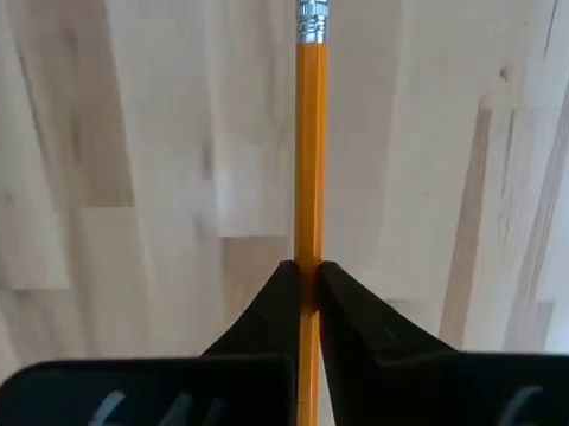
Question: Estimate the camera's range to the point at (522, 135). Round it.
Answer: 21 cm

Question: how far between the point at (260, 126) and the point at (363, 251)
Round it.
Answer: 9 cm

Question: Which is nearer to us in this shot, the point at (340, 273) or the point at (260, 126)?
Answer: The point at (340, 273)

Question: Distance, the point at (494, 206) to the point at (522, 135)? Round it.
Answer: 4 cm

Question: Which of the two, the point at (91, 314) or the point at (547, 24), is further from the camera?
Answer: The point at (91, 314)

